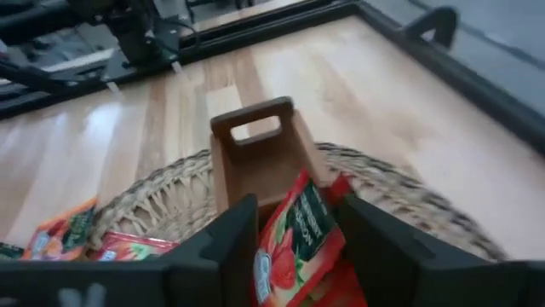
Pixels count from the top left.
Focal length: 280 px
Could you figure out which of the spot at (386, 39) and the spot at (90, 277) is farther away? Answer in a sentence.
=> That's the spot at (386, 39).
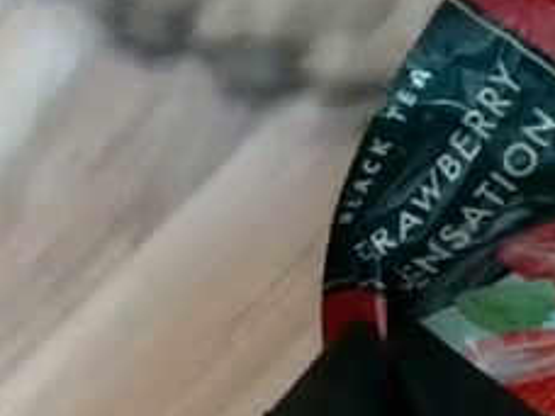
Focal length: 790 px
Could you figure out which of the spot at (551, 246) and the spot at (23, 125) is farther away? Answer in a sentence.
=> That's the spot at (23, 125).
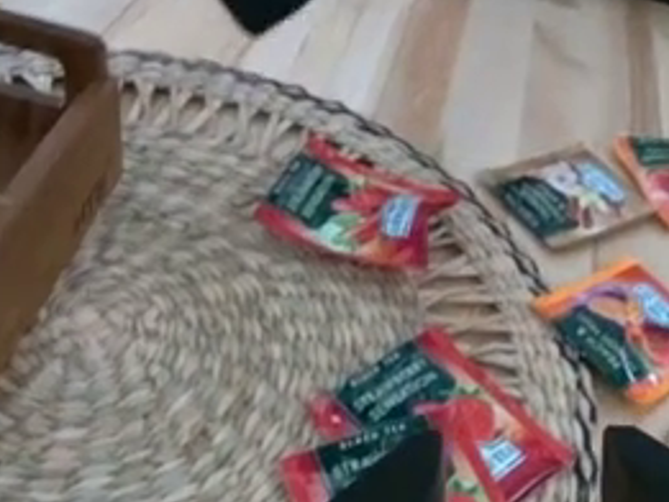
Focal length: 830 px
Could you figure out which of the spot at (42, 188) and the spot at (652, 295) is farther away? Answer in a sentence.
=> That's the spot at (652, 295).
